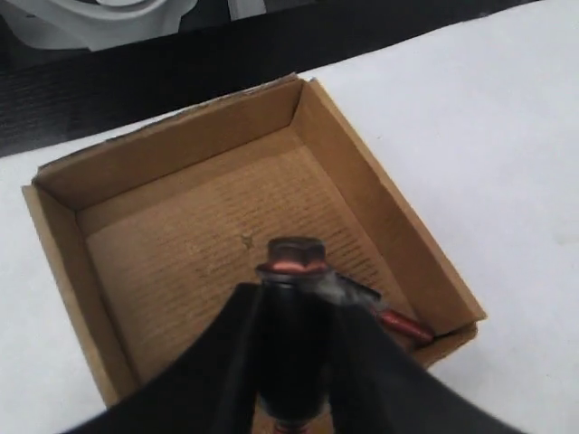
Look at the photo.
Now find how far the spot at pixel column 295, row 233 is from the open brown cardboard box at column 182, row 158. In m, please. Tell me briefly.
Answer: About 0.076 m, straight-line.
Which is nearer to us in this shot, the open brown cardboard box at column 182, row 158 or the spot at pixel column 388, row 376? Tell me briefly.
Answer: The spot at pixel column 388, row 376.
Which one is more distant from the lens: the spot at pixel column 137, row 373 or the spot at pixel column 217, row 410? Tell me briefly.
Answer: It would be the spot at pixel column 137, row 373.
